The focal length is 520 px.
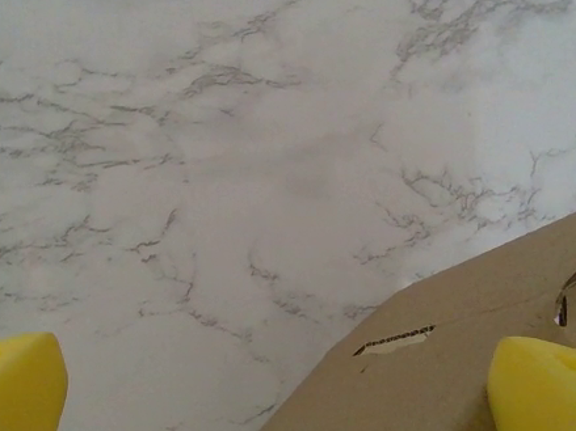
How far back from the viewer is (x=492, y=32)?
337mm

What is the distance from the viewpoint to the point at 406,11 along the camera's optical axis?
321 millimetres

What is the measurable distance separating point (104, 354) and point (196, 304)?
1.76 inches

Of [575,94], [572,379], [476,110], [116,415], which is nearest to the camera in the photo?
[572,379]

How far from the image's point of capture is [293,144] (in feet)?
0.895

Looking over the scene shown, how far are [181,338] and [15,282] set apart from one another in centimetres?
7.6

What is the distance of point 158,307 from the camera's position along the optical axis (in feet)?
0.759

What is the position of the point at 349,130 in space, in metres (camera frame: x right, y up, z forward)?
(0.034, 0.047, 0.285)

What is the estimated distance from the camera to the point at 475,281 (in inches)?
6.31

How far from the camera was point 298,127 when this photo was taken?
27.6 cm

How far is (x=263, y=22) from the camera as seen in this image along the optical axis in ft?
0.943

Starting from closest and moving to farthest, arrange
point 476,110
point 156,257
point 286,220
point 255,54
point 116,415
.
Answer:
point 116,415
point 156,257
point 286,220
point 255,54
point 476,110

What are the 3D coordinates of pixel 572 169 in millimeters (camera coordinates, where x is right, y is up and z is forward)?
(179, 29, 325)

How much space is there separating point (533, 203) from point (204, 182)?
19.6cm

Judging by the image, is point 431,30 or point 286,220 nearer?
point 286,220

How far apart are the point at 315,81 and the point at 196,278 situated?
0.129 m

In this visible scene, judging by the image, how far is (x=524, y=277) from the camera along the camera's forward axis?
5.07 inches

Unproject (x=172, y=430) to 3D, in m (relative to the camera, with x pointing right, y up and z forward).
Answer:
(-0.050, -0.092, 0.220)

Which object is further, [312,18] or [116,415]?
[312,18]

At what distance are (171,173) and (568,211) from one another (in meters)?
0.238

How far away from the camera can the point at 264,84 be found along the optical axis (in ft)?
0.910

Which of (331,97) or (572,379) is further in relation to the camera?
(331,97)

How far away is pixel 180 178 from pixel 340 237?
0.284 feet
